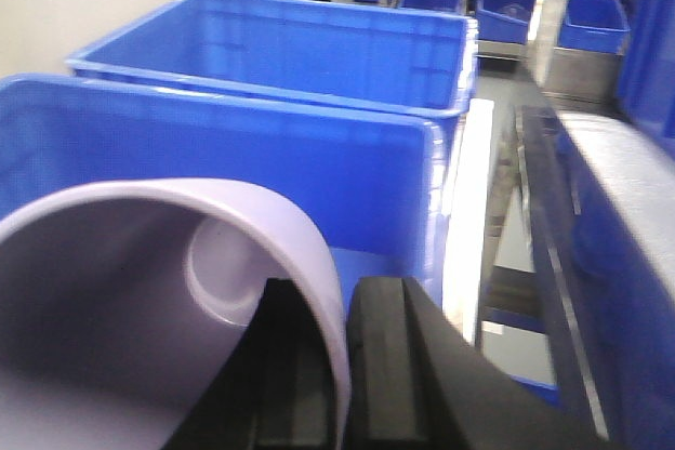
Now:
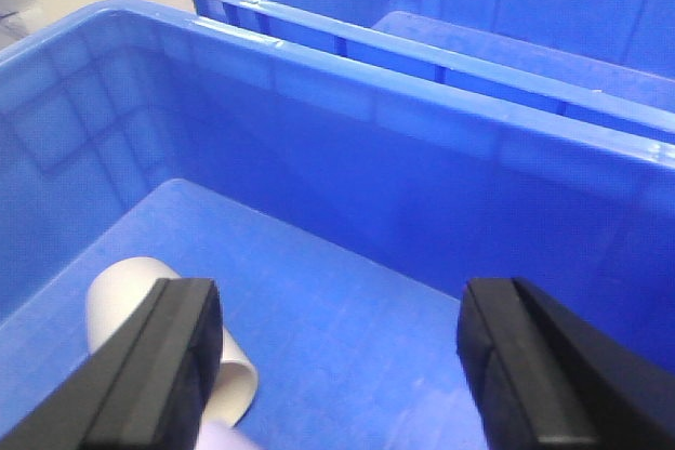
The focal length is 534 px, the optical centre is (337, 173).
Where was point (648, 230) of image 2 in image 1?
[363, 157]
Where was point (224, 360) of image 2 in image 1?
hidden
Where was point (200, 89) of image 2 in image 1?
[89, 128]
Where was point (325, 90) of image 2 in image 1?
[181, 111]
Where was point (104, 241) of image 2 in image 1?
hidden
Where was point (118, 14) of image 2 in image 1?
[25, 83]
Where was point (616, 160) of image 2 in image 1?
[339, 121]
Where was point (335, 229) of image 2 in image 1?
hidden
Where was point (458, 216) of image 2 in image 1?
[272, 178]
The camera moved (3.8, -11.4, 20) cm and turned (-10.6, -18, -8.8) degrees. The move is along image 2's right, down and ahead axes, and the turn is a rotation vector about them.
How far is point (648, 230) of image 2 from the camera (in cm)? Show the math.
In image 1: (363, 157)
Lens distortion: small
Corrected for the turn = (363, 157) rotated by (10.6, 18, 8.8) degrees = (553, 70)
Parallax in y = 70 - 230 = -160 px
Pixels from centre = 70 - 173 = -103 px
Depth = (focal length · move down - pixels from centre · move ahead) / parallax = (534 · (-11.4) - (-103) · 20) / (-160) = (-6087.6 - (-2060)) / (-160) = -4027.6 / (-160) = 25.2 cm
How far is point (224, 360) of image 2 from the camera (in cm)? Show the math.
In image 1: hidden, so can't triangulate
Estimated depth ≈ 27.9 cm
